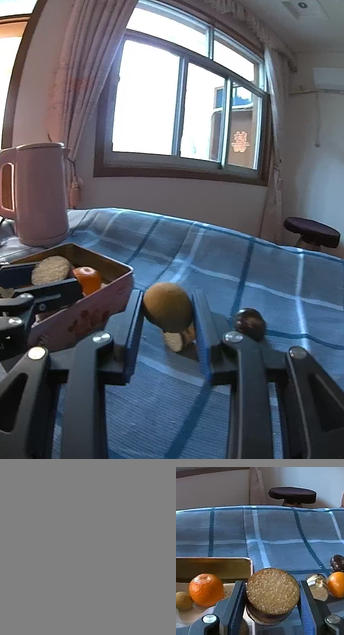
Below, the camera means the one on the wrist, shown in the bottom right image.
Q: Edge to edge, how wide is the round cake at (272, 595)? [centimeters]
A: Approximately 3.2 centimeters.
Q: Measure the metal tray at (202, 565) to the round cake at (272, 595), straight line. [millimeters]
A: approx 172 millimeters
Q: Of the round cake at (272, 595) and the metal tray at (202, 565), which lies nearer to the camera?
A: The round cake is closer to the camera.
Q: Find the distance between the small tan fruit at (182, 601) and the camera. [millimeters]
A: It's roughly 192 millimeters from the lens.
